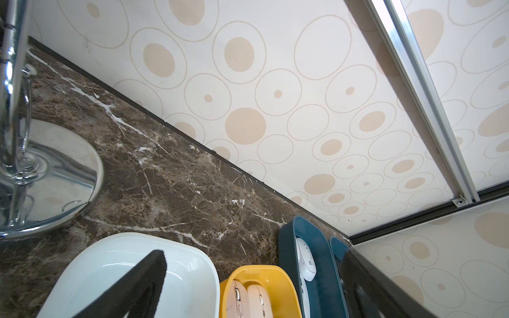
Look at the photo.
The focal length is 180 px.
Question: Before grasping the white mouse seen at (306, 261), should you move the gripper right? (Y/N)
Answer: Y

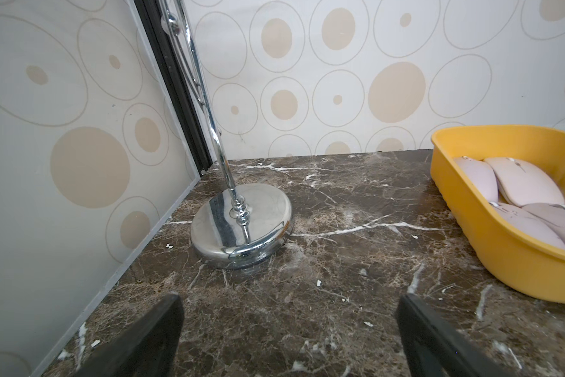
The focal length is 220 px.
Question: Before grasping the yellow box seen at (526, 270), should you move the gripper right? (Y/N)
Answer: Y

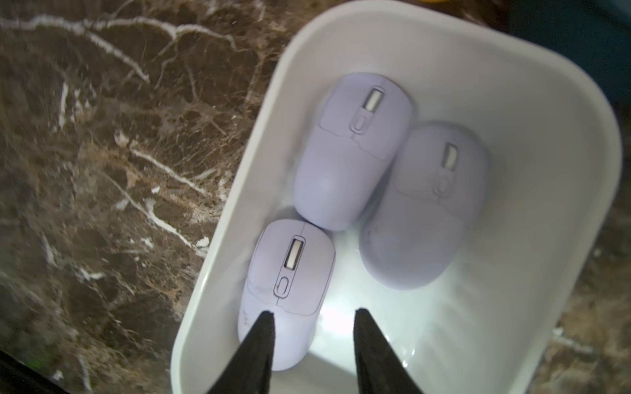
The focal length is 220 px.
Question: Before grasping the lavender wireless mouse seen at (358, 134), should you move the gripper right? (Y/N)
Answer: Y

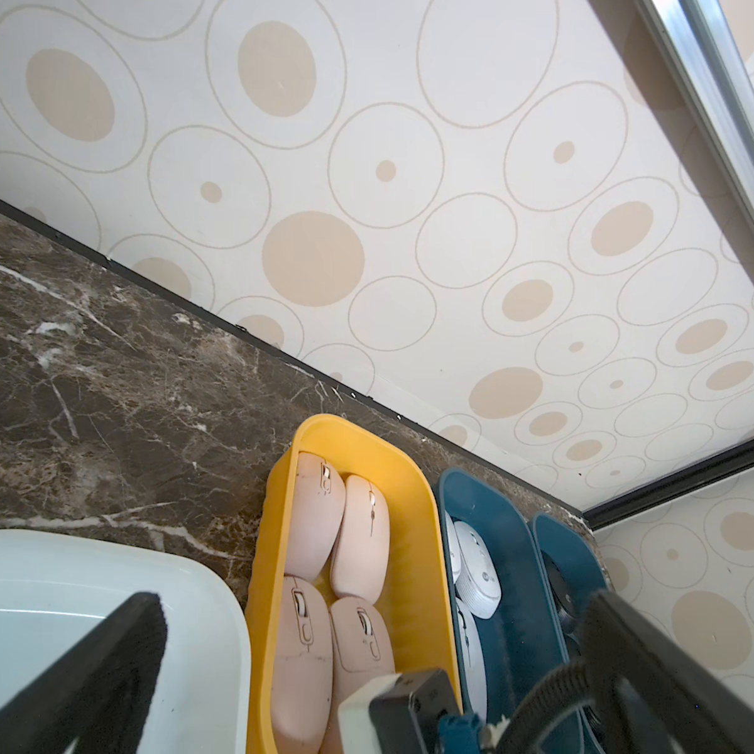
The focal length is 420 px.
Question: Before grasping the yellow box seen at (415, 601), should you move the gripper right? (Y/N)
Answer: Y

